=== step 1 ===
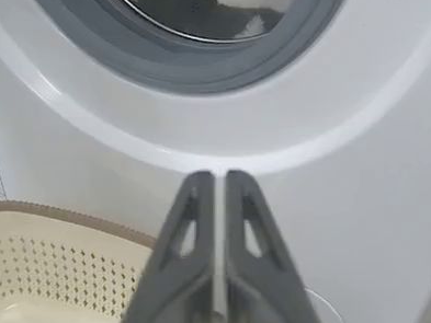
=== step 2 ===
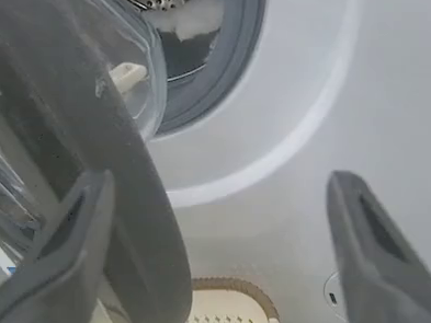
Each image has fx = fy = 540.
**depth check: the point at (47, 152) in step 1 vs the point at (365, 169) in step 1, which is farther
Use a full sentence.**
Between the point at (47, 152) in step 1 and the point at (365, 169) in step 1, the more distant from the lens is the point at (47, 152) in step 1.

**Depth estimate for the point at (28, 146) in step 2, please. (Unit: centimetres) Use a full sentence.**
The camera sees the point at (28, 146) in step 2 at a depth of 15.4cm.

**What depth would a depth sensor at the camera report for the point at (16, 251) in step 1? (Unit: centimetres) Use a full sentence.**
The point at (16, 251) in step 1 has a depth from the camera of 63.6cm.

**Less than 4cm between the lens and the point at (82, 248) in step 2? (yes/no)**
no

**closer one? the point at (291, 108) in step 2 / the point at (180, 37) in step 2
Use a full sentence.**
Looking at the point at (291, 108) in step 2 and the point at (180, 37) in step 2, the camera sits closer to the point at (291, 108) in step 2.

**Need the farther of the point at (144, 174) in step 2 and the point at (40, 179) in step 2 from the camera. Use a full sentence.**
Of the point at (144, 174) in step 2 and the point at (40, 179) in step 2, the one farther from the camera is the point at (144, 174) in step 2.

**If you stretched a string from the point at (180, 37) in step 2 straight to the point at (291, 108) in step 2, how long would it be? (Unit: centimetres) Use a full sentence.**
The real-world distance between the point at (180, 37) in step 2 and the point at (291, 108) in step 2 is approximately 22.2cm.

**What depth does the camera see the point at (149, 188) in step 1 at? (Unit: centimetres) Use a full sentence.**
The depth of the point at (149, 188) in step 1 is 57.3cm.

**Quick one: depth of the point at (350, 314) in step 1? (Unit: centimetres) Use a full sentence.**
Measured from the camera, the point at (350, 314) in step 1 is 54.5cm away.

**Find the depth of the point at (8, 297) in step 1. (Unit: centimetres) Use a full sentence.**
The camera sees the point at (8, 297) in step 1 at a depth of 66.3cm.

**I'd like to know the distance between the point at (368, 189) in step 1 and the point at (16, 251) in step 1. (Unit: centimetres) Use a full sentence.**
The straight-line distance between the point at (368, 189) in step 1 and the point at (16, 251) in step 1 is 42.1cm.

